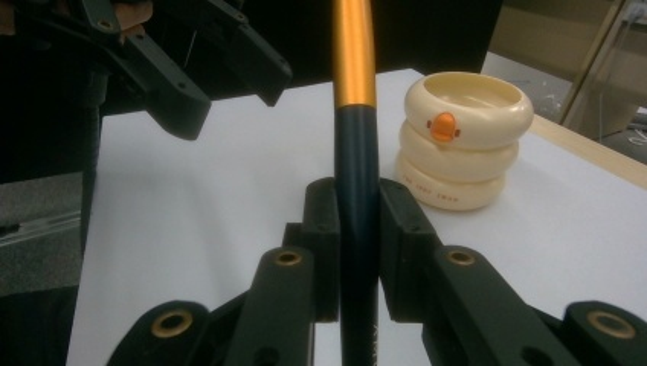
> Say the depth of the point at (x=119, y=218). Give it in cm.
28.8 centimeters
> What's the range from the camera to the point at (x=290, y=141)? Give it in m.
0.393 meters
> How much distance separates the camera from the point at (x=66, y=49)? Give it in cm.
13.3 centimeters
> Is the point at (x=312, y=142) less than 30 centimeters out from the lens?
no
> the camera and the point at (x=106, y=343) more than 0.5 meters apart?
no
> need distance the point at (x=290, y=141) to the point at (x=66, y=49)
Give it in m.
0.269 meters
